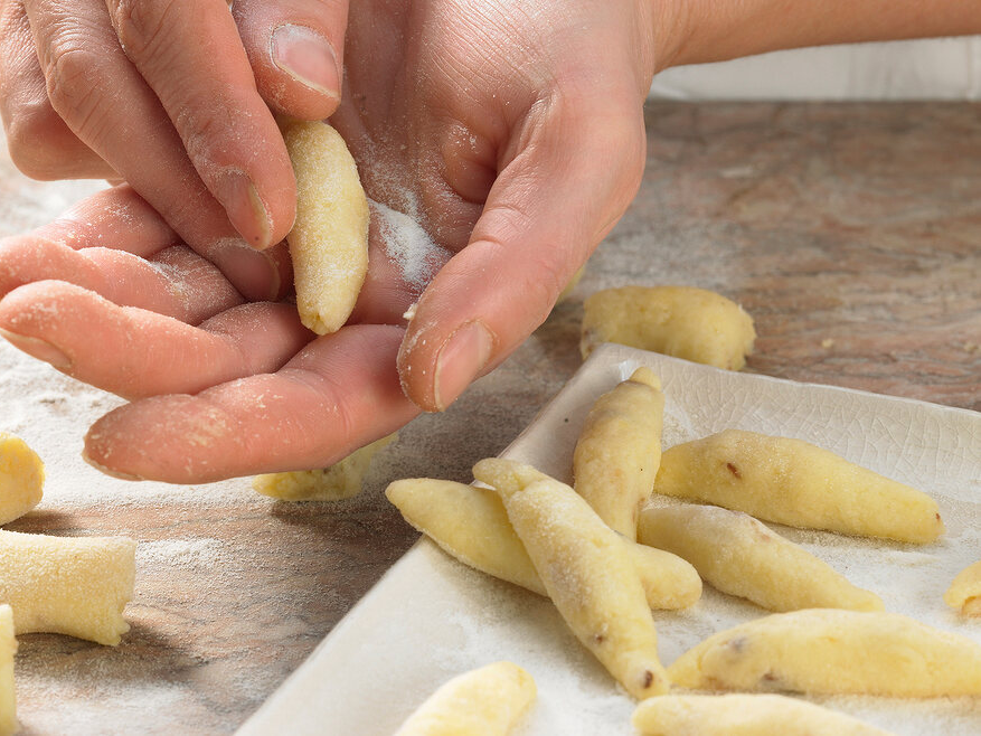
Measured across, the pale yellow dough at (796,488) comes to 16 millimeters.
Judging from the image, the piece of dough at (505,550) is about 60 millimeters long.
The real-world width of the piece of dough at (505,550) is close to 16 millimeters.
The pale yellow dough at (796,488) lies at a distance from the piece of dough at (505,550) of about 62 millimeters.
